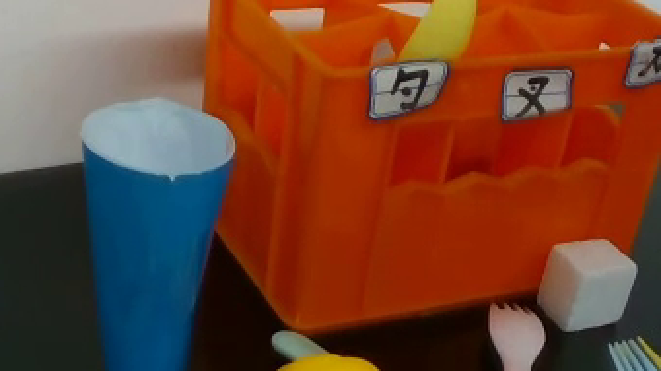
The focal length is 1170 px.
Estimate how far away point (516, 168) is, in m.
0.550
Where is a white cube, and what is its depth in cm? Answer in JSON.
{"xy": [588, 282], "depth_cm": 55.2}
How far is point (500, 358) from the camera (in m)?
0.540
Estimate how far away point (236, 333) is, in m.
0.535
